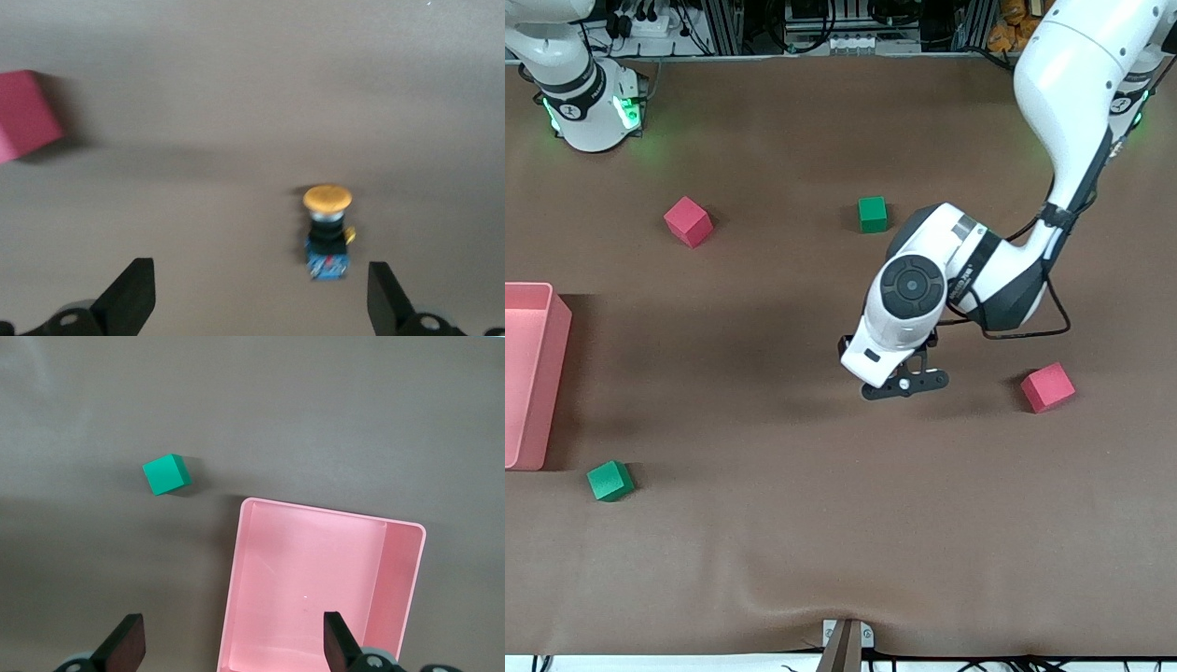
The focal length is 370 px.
the button at (326,235) forward separation from the jaw tips along the approach axis:
5.6 inches
the button at (326,235) horizontal offset from tool tip:
Right: 1.8 inches
